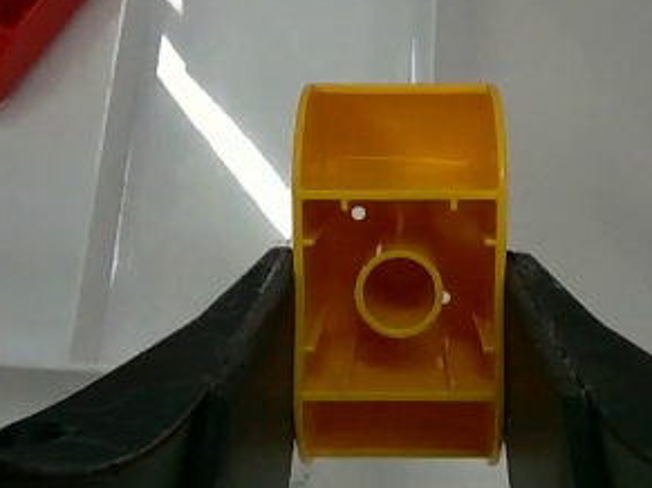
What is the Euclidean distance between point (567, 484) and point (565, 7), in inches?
8.5 in
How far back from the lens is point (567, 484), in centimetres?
7.8 cm
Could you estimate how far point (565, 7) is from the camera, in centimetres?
26.4 cm
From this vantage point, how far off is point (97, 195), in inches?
9.5 in
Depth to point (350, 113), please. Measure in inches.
5.2 in
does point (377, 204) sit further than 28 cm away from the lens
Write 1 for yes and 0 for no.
0
